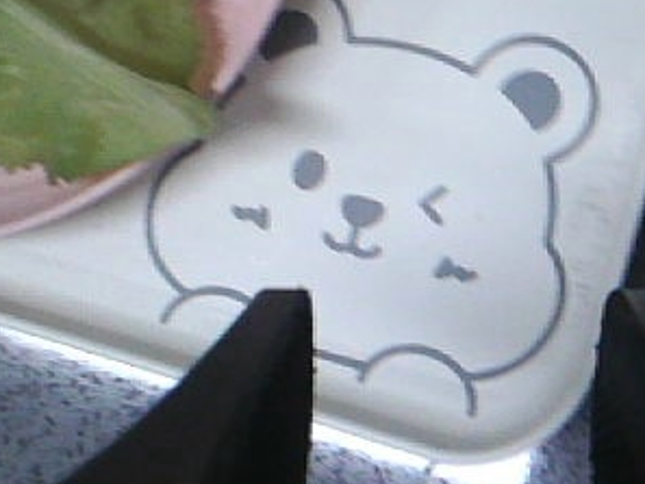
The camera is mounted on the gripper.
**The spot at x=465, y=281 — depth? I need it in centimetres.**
27.4 centimetres

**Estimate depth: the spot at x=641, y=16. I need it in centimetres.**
26.3 centimetres

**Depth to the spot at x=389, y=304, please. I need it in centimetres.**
27.8 centimetres

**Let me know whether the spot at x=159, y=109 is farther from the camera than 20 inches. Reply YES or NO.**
NO

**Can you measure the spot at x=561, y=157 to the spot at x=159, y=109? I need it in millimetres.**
99 millimetres

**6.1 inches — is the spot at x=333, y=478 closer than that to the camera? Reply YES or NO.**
NO

